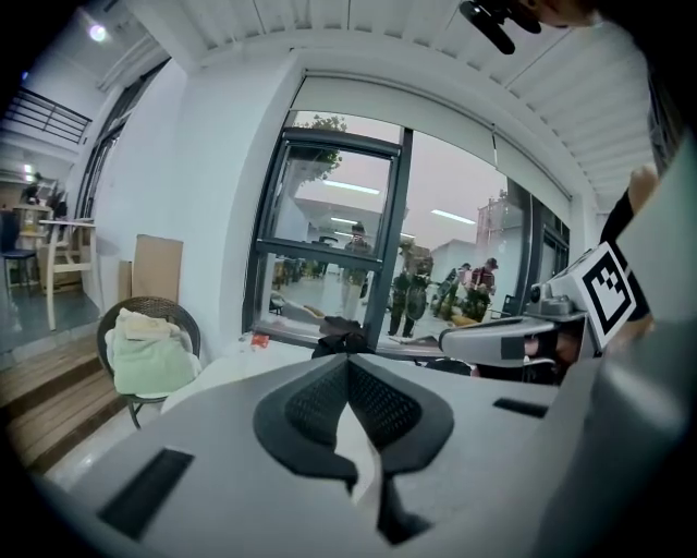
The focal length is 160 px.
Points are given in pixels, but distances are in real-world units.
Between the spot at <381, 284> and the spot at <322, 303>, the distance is 0.52 m.
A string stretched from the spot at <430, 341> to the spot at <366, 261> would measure 1.01 m.
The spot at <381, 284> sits 1.07 m from the camera.
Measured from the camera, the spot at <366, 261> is 1.07 m away.
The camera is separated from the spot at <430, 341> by 1.37 m.
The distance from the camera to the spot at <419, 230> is 1.15 m.
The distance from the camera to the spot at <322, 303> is 1.32 m.
